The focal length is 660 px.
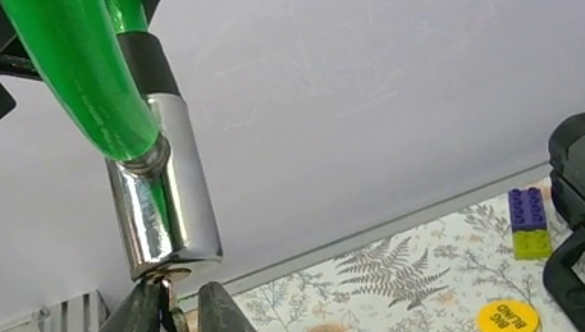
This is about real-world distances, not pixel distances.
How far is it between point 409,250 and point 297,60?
24.2 cm

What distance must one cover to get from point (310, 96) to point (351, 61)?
6.0 centimetres

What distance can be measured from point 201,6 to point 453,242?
36.3cm

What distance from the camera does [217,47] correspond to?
0.729m

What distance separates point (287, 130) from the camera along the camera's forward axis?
79.2 centimetres

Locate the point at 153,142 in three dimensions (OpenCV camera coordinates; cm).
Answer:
(-2.8, -0.5, 12.8)

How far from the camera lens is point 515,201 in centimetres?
72.5

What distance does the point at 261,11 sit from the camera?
0.727 meters

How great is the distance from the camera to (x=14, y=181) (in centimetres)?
72.0

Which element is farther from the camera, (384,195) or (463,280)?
(384,195)

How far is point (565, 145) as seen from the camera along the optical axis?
0.660 m

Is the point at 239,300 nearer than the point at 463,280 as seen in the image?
No

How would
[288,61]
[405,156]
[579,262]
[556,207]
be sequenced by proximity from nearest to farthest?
[579,262] < [556,207] < [288,61] < [405,156]

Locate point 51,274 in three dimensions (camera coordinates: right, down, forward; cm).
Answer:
(-30.1, 13.5, 77.9)

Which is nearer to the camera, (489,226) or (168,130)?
(168,130)

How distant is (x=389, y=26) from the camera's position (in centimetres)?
77.7

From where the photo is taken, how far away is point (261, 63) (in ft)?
2.460

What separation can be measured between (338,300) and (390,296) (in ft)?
0.169

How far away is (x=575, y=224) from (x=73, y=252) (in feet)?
1.766

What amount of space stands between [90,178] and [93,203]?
0.032 metres

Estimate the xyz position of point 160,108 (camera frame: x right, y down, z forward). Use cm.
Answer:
(-3.0, -1.3, 14.6)

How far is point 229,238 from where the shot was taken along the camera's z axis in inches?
32.64

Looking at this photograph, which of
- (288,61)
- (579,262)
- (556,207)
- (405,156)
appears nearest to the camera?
(579,262)
